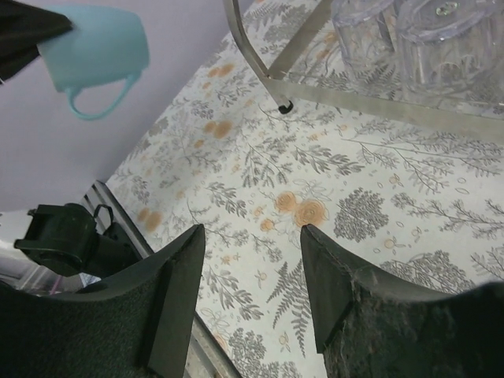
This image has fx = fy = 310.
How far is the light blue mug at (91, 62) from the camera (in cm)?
30.1
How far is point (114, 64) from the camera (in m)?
0.33
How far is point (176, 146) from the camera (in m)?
0.61
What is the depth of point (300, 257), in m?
0.34
